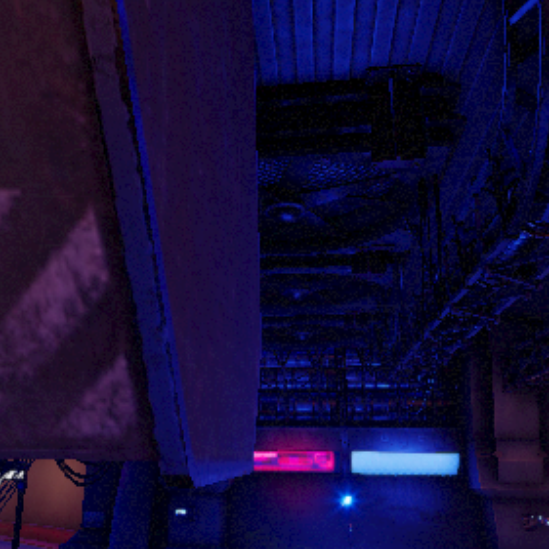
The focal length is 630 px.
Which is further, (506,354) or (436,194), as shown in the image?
(506,354)

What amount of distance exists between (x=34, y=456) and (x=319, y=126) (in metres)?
7.63

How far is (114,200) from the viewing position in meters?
1.35

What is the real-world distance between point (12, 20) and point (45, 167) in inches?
13.2

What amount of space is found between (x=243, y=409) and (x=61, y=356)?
153 centimetres

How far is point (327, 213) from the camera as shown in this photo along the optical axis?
1304 centimetres

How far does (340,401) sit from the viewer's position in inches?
1175

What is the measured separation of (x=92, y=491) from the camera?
2961 centimetres

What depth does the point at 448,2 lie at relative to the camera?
304 inches

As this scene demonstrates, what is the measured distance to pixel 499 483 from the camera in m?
26.8

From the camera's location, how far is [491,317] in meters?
12.6

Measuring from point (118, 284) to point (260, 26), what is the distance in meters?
7.21

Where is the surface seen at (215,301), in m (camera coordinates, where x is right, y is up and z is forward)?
(-0.23, -0.09, 2.32)

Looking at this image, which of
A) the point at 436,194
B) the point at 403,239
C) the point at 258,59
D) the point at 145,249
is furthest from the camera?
the point at 403,239

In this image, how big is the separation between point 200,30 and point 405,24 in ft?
21.9

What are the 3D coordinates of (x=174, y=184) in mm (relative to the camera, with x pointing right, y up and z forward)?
(-274, 249, 1648)

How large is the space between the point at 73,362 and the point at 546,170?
22.5 ft

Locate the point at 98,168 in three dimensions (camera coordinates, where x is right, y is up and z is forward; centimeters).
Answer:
(-41, 25, 138)

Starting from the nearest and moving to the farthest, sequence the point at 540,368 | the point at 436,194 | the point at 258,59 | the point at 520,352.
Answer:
the point at 258,59 < the point at 436,194 < the point at 540,368 < the point at 520,352

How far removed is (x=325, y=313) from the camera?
19.4 meters

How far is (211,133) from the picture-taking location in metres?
2.37

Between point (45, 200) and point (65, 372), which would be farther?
point (65, 372)

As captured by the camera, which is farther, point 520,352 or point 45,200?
point 520,352
